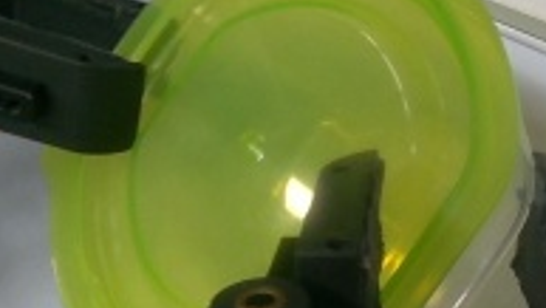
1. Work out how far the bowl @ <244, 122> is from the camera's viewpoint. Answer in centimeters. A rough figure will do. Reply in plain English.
From the viewpoint of this photo, the bowl @ <244, 122> is 13 cm away.
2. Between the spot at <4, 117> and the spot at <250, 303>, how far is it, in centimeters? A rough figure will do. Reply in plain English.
The spot at <250, 303> and the spot at <4, 117> are 7 cm apart.
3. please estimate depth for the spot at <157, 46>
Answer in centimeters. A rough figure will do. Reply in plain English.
Seen from the camera, the spot at <157, 46> lies at a depth of 14 cm.
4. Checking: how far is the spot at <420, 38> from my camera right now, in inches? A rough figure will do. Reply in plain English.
From where the picture was taken, the spot at <420, 38> is about 4 in away.
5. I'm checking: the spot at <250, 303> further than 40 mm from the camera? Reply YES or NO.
YES
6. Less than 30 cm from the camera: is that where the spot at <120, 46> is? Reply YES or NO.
YES
